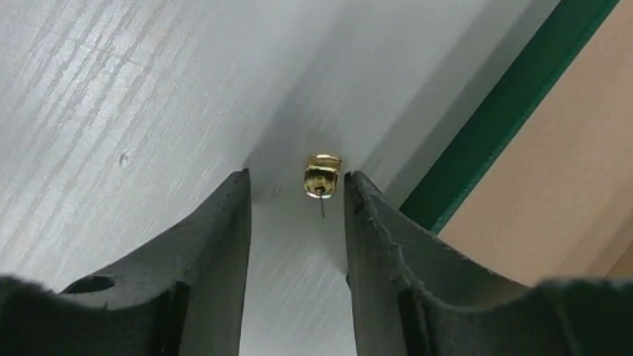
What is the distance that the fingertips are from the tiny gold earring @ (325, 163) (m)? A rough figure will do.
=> about 0.01 m
